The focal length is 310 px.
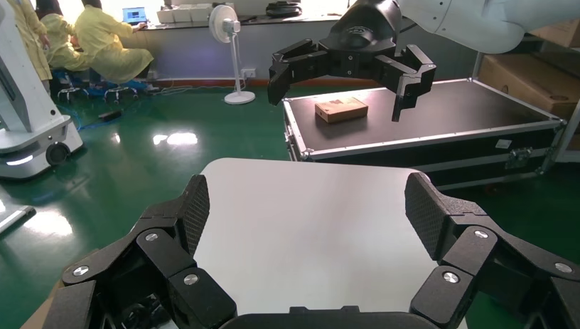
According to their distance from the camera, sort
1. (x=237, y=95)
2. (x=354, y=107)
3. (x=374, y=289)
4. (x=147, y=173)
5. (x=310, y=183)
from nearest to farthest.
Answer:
(x=374, y=289) → (x=310, y=183) → (x=354, y=107) → (x=147, y=173) → (x=237, y=95)

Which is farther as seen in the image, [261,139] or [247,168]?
[261,139]

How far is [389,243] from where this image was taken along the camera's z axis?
0.58 meters

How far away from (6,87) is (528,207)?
3.54 metres

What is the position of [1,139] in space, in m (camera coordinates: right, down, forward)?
(-2.089, -0.178, 2.197)

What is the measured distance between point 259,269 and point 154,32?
381.4cm

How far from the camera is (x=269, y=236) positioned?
2.027 ft

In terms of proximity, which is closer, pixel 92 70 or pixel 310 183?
pixel 310 183

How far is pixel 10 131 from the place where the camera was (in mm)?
2305

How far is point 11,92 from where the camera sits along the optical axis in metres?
2.15

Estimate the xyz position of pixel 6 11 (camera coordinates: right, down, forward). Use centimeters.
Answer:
(-185.3, -99.9, 199.6)

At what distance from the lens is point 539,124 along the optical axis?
151.8 cm

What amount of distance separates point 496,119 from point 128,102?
3469 millimetres

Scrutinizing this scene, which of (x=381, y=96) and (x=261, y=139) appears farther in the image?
(x=261, y=139)

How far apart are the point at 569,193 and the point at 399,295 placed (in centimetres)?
222.8

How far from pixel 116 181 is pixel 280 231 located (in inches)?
79.70

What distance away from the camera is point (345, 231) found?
0.62 metres

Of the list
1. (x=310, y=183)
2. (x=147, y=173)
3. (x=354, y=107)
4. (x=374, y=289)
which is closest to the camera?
(x=374, y=289)

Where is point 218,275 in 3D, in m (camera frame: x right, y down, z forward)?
(-0.126, 0.195, 0.540)

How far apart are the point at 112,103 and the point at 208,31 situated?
135.2 centimetres

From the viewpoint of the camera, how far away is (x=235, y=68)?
3190mm

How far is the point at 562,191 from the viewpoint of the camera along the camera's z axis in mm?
2023

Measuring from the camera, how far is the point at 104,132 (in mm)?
2838
